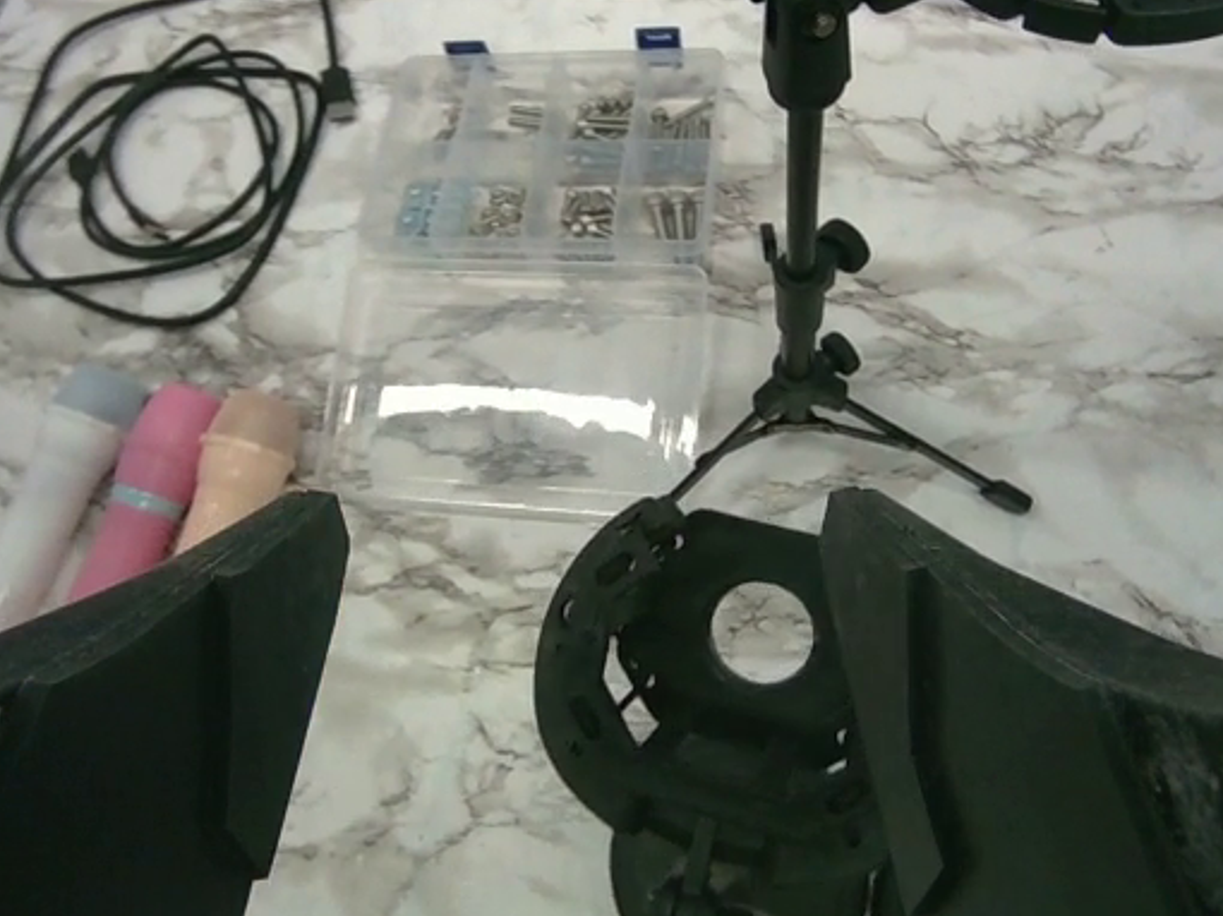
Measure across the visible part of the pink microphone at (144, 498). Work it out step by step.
Physical size ≈ 3.7 cm
Endpoints: (113, 487), (183, 513)
Apparent size = √((183 - 113)² + (513 - 487)²) = 75 px
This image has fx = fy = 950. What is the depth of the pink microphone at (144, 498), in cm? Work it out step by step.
Depth = focal length · physical size / apparent size = 950 · 3.7 / 75 = 46.9 cm
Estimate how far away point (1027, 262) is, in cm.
49.4
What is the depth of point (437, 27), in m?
0.64
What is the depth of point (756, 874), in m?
0.23
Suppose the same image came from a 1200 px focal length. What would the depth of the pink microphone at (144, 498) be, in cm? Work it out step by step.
Depth = focal length · physical size / apparent size = 1200 · 3.7 / 75 = 59.2 cm
